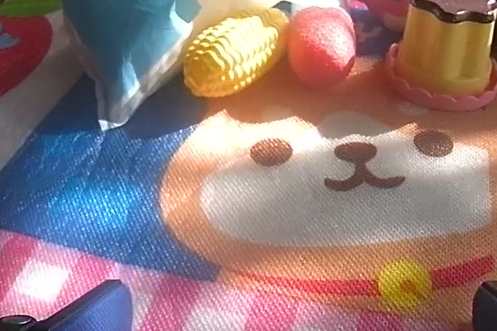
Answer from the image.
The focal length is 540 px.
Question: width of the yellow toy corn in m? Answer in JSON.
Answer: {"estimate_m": 0.031}

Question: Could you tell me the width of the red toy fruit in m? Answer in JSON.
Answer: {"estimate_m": 0.030}

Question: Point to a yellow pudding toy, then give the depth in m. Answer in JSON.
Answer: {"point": [449, 41], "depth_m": 0.215}

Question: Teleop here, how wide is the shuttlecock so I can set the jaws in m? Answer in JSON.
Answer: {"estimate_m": null}

